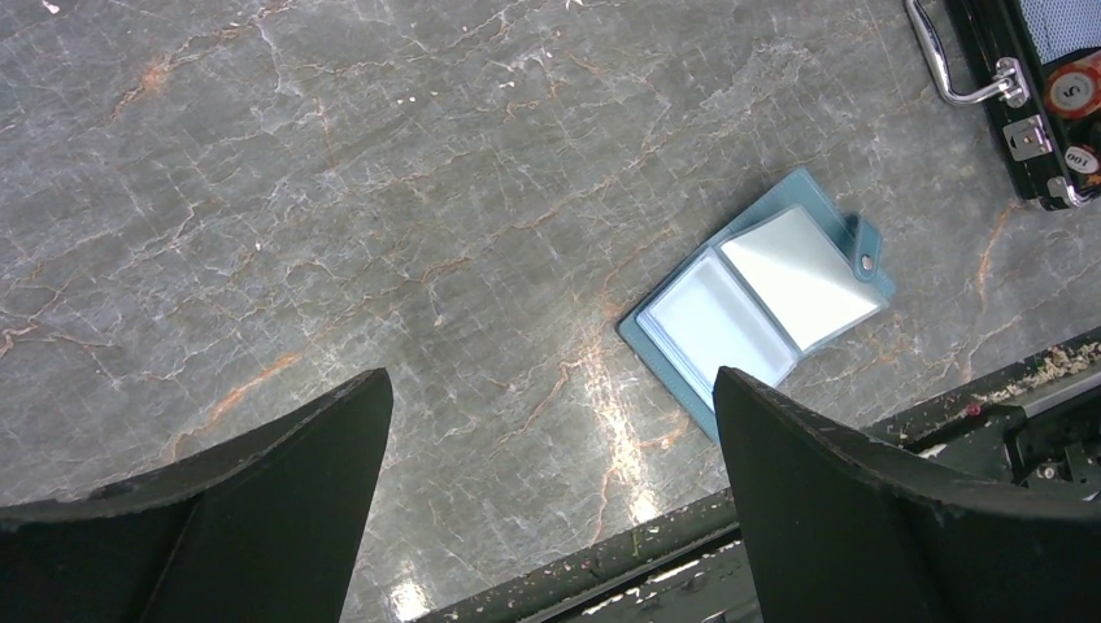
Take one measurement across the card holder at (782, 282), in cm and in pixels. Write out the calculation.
Real span ≈ 15.7 cm
Edges: (661, 380), (863, 219)
Span in pixels = sqrt((863 - 661)^2 + (380 - 219)^2) = 258 px
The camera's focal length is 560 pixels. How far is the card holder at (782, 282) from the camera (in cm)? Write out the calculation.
Distance = focal length * real span / span in pixels = 560 * 15.7 / 258 = 34.1 cm
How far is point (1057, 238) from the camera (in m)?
0.44
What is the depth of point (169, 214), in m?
0.30
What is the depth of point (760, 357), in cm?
36.2
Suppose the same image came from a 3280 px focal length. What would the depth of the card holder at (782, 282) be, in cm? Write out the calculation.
Distance = focal length * real span / span in pixels = 3280 * 15.7 / 258 = 199.6 cm
